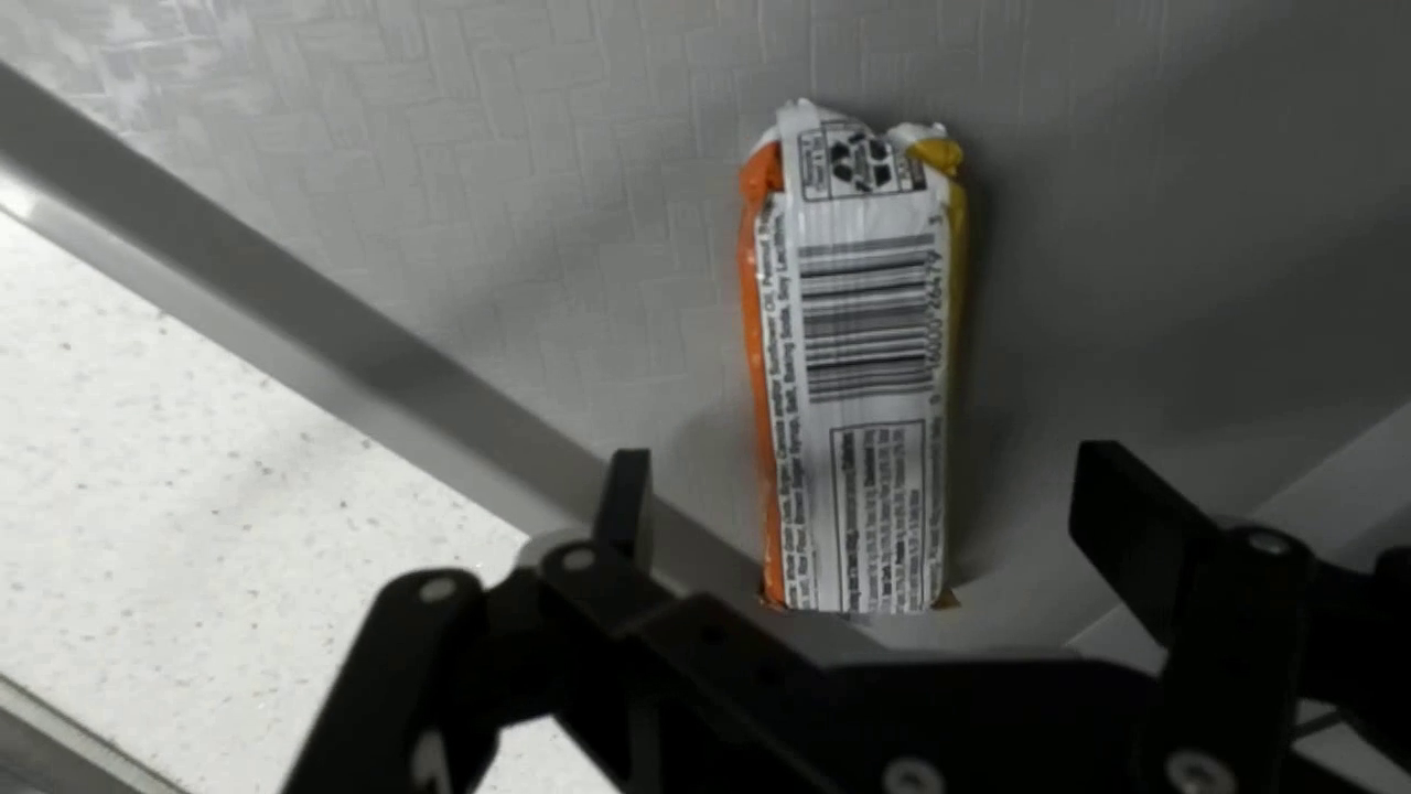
(1) Give me the longest visible dimension of the orange-edged bar seen at (864, 363). No need to be exact.
Solution: 4 inches
(2) what is distance of the orange-edged bar seen at (864, 363) to the camera
No need to be exact.
Solution: 6 inches
(3) Does a 0.9 inches opening suffice to grasp the orange-edged bar seen at (864, 363) across its width? Answer yes or no.
Solution: No
